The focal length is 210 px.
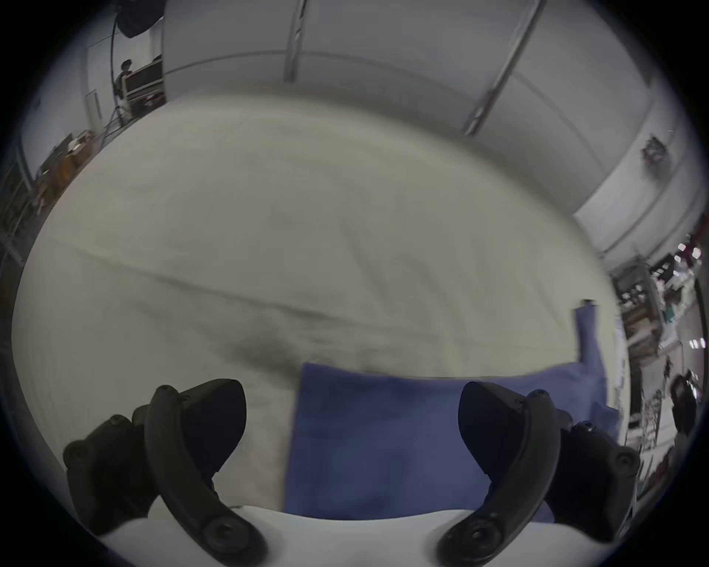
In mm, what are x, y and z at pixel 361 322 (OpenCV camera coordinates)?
(5, 28, 153)

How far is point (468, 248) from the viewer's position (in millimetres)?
226

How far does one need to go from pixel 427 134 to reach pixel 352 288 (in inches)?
20.38

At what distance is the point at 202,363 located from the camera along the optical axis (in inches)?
4.37

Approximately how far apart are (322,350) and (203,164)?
0.277m

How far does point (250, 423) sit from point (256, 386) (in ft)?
0.083

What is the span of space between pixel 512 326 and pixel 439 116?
1154 mm

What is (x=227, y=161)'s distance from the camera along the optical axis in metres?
0.211

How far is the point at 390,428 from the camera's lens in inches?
4.66

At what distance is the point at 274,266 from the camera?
0.519 ft

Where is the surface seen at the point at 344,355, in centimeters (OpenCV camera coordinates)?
(-0.7, 4.9, 13.8)

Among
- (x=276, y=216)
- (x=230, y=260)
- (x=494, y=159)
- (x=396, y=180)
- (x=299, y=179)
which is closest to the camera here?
(x=230, y=260)

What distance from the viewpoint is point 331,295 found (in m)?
0.158

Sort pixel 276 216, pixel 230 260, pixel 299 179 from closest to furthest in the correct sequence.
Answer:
pixel 230 260 → pixel 276 216 → pixel 299 179

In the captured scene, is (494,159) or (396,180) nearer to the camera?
(396,180)

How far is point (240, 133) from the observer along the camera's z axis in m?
0.254

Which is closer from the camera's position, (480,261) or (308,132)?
(480,261)

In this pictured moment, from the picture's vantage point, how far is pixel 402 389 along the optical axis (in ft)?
0.439

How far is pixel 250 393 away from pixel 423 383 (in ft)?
0.397

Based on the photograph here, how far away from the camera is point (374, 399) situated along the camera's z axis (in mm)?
127

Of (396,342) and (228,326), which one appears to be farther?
(396,342)

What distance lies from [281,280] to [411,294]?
106mm

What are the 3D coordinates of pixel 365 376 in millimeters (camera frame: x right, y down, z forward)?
(7, 63, 133)
